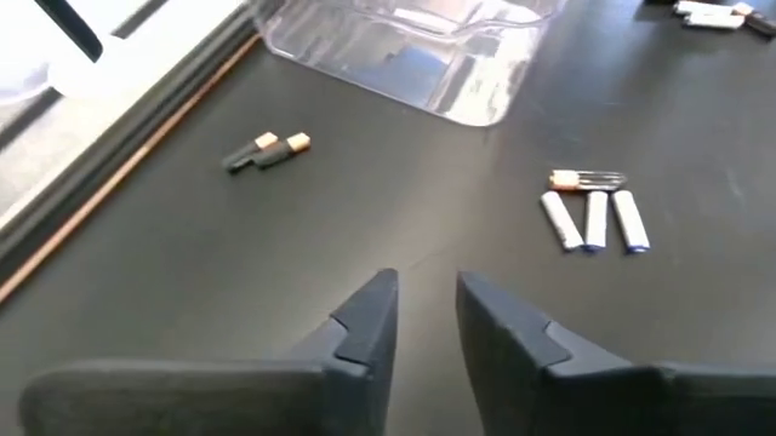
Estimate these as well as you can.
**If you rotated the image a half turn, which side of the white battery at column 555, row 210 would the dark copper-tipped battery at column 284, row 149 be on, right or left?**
Right.

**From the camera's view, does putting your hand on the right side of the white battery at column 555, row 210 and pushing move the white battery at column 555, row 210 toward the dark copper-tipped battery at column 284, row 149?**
Yes.

